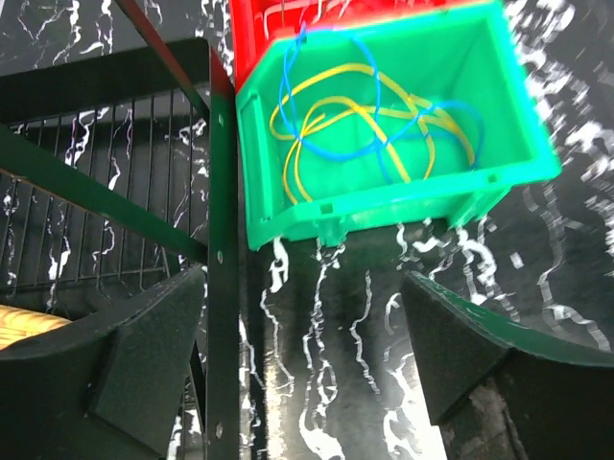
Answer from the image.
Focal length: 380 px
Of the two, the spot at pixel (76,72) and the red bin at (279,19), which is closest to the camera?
spot at pixel (76,72)
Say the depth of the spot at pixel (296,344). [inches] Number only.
10.2
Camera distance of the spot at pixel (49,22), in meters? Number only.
0.371
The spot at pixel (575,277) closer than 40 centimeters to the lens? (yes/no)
yes
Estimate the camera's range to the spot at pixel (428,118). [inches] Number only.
11.4
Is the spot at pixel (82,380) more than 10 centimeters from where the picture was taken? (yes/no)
no
